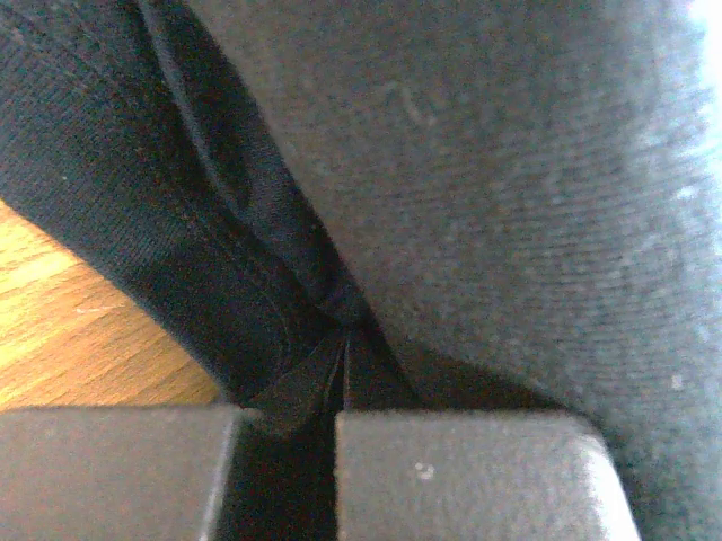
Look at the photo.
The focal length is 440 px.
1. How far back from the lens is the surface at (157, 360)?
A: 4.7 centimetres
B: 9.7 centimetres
B
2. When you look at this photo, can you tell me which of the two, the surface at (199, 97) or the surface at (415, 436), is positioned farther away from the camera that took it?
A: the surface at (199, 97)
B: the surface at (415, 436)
A
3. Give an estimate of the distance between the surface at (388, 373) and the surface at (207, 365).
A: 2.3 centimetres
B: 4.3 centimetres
B
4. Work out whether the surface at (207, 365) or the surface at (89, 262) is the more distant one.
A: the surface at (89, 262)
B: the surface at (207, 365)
B
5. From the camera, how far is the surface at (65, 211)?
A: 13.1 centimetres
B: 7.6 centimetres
B
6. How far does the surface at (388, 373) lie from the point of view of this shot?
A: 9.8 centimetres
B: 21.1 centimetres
A
